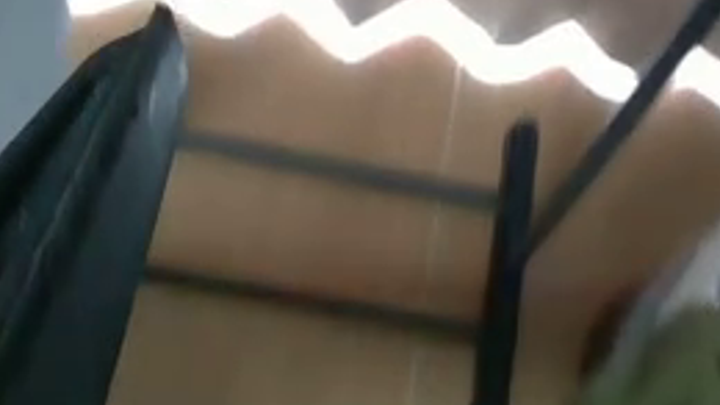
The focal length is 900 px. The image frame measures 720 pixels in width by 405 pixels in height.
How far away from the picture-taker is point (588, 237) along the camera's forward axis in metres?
1.093

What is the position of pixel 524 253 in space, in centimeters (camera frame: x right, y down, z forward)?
(19.7, 6.0, 105.5)

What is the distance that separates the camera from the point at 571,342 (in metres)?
1.051

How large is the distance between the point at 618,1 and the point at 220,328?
24.97 inches

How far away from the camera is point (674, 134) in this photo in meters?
1.144

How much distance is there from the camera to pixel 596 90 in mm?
1163

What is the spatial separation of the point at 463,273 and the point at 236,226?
27.1 centimetres

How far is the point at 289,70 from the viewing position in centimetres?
114.1

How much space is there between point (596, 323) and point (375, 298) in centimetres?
26.3

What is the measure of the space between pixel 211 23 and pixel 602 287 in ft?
1.930

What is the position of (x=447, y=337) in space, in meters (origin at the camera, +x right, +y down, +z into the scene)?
(0.104, 0.152, 1.044)

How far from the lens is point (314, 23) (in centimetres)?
116.3

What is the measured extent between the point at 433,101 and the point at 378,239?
0.651 ft

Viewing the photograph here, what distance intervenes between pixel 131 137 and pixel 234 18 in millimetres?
1063

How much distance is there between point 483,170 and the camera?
1118 mm

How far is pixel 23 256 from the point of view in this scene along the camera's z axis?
0.104m

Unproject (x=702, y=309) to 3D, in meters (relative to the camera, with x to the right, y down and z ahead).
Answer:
(0.231, 0.072, 0.593)

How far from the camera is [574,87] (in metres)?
1.161
